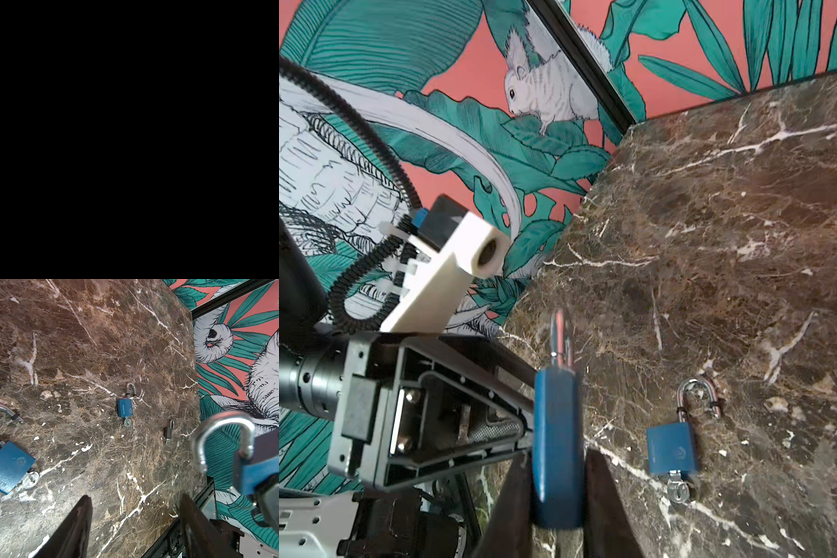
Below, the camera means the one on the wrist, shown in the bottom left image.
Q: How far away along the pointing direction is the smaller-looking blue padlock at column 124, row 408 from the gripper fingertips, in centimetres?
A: Roughly 23.5 cm
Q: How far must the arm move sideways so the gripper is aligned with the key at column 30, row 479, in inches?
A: 5.3 in left
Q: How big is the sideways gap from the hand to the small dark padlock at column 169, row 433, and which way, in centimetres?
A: 10.1 cm right
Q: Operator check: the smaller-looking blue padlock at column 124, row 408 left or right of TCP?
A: Left
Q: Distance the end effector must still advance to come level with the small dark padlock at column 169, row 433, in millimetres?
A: Roughly 322 mm
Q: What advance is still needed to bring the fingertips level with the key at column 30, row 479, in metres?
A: Roughly 0.086 m
